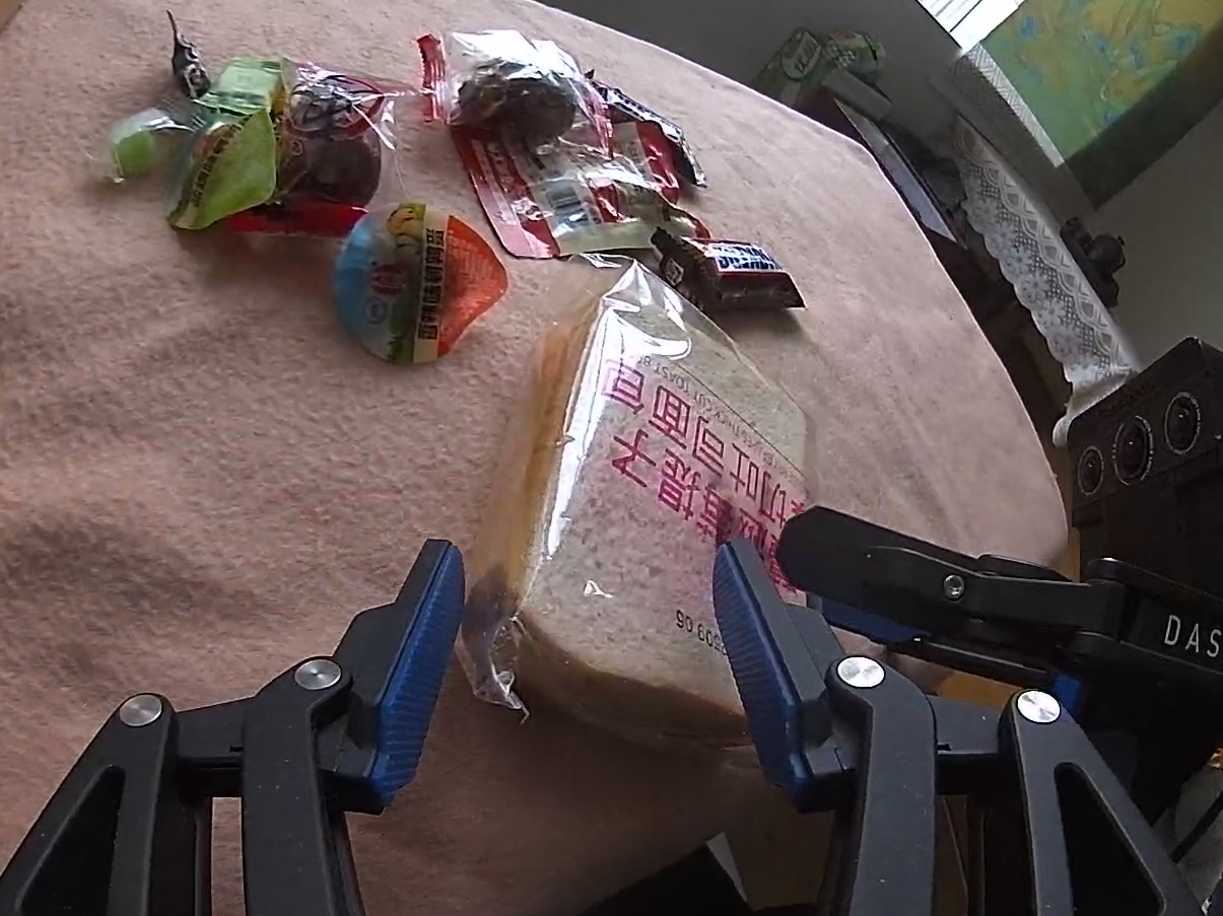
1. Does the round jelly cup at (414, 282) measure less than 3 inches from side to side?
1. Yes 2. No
1. Yes
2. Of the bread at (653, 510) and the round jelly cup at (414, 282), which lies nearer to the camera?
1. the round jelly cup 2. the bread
2. the bread
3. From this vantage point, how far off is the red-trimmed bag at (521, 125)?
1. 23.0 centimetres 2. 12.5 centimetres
1. 23.0 centimetres
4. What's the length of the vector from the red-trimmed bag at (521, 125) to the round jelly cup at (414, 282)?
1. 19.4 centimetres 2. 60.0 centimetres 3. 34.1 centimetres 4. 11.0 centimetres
4. 11.0 centimetres
